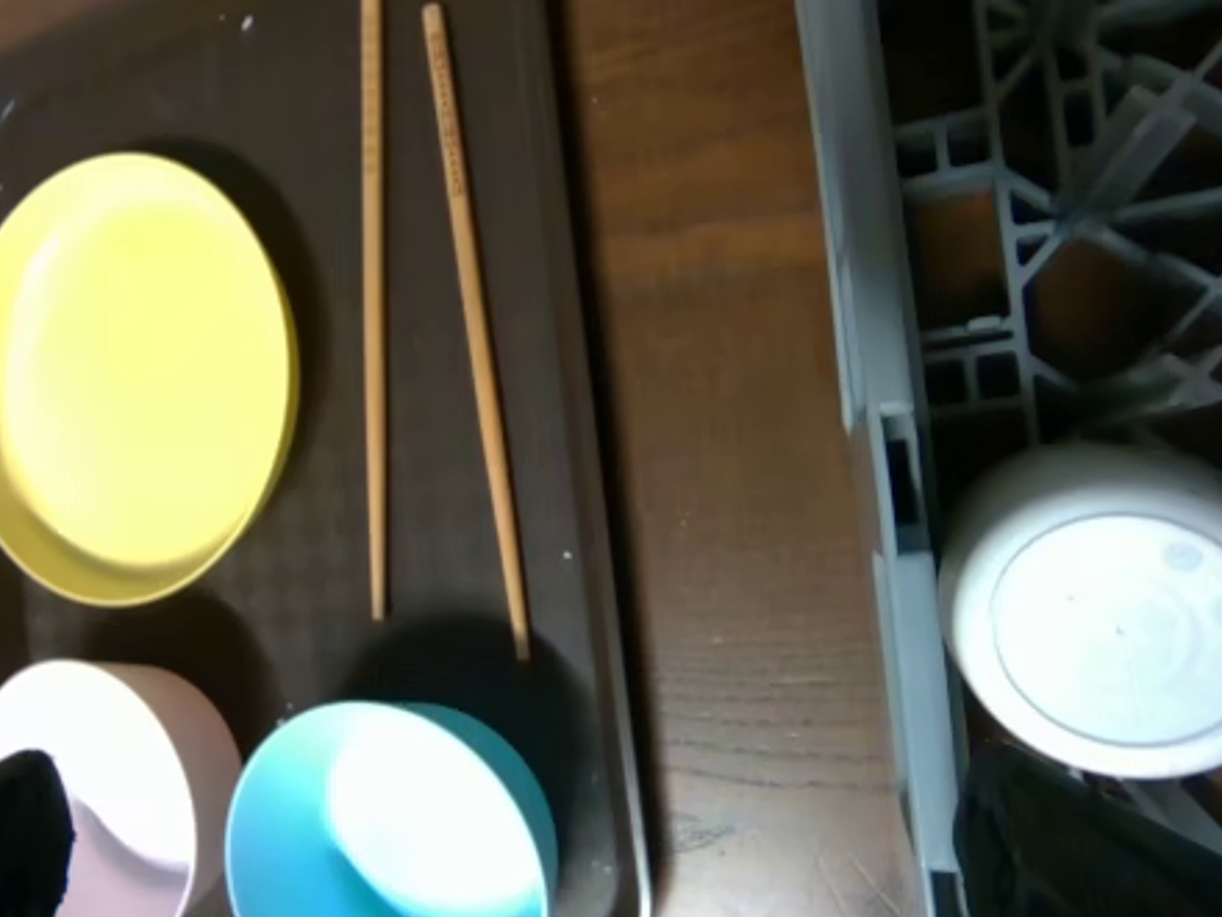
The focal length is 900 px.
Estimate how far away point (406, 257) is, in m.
0.334
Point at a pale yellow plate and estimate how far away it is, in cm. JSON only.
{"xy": [123, 345], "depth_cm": 38.5}
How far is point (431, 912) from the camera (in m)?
0.336
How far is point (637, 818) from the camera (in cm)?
29.9
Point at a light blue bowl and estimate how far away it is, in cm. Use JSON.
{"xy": [387, 835], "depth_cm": 34.3}
